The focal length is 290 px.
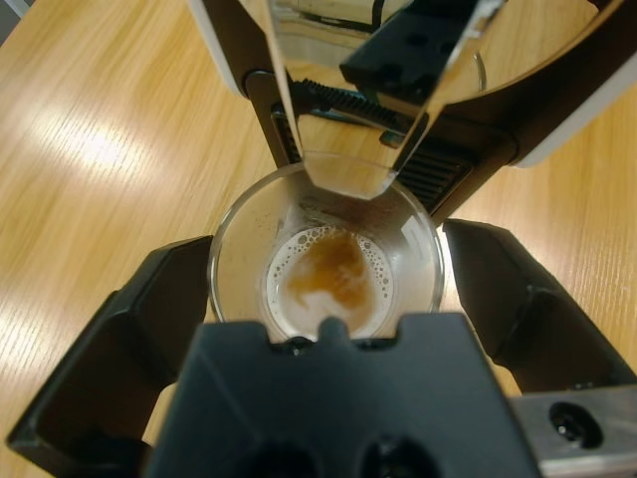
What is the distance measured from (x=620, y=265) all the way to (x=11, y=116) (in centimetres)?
47.5

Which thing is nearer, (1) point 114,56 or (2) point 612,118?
(2) point 612,118

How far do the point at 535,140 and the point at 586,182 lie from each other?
18.6cm

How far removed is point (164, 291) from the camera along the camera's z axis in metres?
0.085

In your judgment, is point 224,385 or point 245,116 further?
point 245,116

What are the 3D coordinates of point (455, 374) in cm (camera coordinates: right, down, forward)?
(2.1, 1.9, 4.7)

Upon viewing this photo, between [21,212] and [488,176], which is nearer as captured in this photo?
[488,176]

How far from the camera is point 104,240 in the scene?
0.206m

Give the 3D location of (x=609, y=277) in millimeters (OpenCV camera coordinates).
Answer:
(189, 13, 193)

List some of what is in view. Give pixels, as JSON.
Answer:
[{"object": "small clear glass tumbler", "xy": [240, 270]}, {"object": "coffee", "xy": [333, 274]}]

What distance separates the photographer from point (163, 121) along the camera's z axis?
0.227 m

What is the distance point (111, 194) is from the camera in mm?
214

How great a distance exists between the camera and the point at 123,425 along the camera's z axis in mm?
71

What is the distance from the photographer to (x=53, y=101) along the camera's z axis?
0.767 ft

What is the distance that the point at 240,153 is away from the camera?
219 millimetres

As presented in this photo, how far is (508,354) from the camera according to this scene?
84mm

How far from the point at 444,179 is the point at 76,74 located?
310mm

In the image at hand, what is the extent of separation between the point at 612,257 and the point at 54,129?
42.1 centimetres
